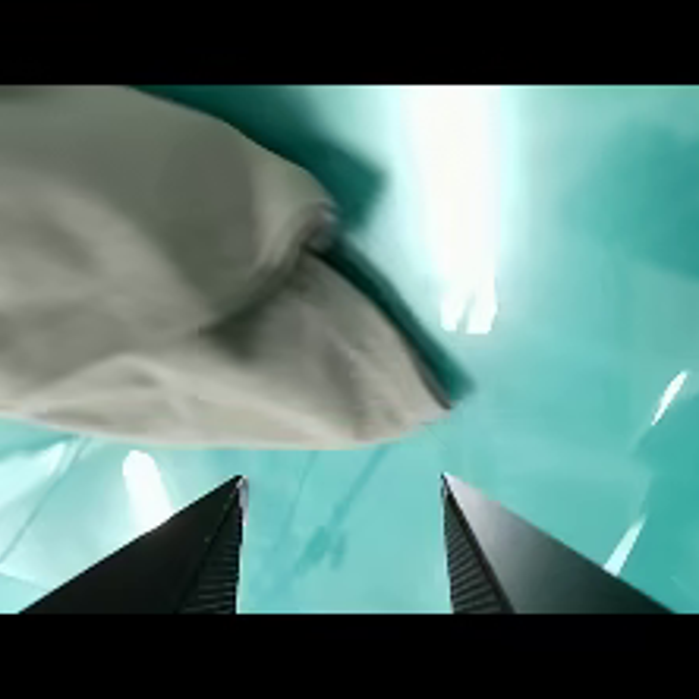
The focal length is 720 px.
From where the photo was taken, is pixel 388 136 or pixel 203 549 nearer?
pixel 203 549

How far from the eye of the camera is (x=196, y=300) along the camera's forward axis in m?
0.24

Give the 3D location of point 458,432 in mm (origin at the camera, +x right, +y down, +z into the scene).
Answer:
(40, 31, 269)

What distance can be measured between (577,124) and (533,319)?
6.0 centimetres

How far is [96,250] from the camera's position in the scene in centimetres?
23.2

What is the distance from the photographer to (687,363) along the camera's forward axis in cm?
22.0

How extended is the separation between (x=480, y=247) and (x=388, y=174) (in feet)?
0.12

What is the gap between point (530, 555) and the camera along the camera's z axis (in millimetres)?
119

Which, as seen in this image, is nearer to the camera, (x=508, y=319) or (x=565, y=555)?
(x=565, y=555)

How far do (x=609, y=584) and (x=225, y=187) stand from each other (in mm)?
168

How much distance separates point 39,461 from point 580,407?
0.30 metres

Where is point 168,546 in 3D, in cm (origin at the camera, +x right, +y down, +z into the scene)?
(-3.2, 3.5, 12.3)

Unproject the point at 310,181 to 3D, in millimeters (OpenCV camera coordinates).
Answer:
(-13, -54, 233)

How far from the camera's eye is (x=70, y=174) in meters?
0.22

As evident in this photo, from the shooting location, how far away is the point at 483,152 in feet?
0.70

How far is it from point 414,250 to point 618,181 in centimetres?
6.3

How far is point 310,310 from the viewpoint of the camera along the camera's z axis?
9.87 inches

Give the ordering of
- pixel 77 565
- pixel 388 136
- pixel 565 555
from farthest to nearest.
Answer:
pixel 77 565
pixel 388 136
pixel 565 555

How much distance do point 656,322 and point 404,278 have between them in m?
0.08

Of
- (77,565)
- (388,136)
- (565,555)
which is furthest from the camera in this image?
(77,565)

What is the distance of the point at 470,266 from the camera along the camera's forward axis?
0.761 feet

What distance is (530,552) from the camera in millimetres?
121

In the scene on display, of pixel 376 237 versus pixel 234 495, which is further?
pixel 376 237
